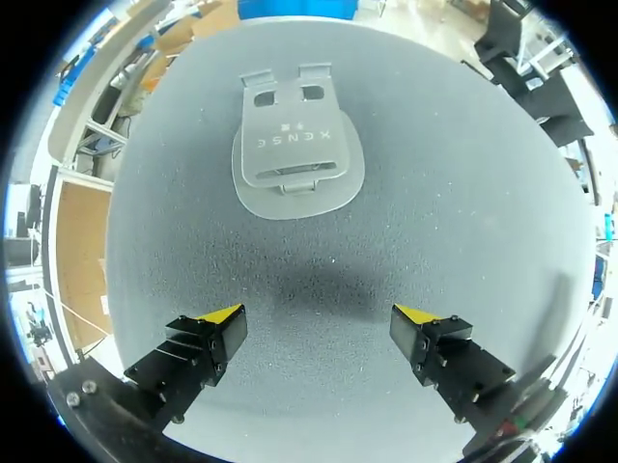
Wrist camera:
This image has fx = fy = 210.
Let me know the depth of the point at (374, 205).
0.123 meters
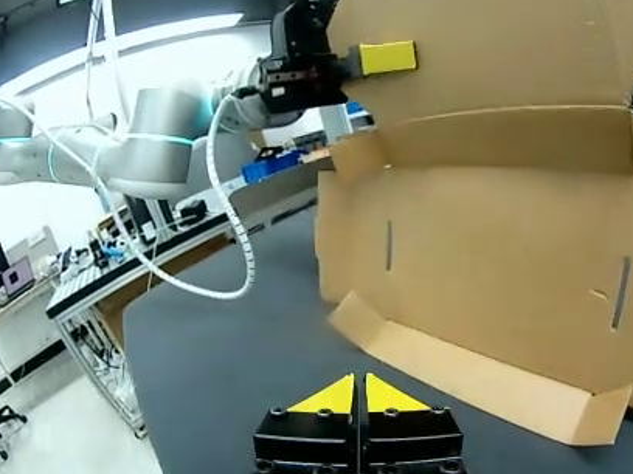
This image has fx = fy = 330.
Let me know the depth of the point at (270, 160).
2.305 meters
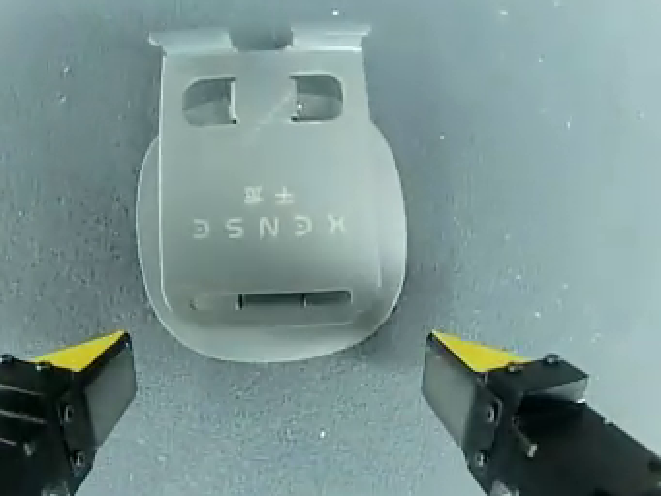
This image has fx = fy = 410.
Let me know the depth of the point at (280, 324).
0.119 meters
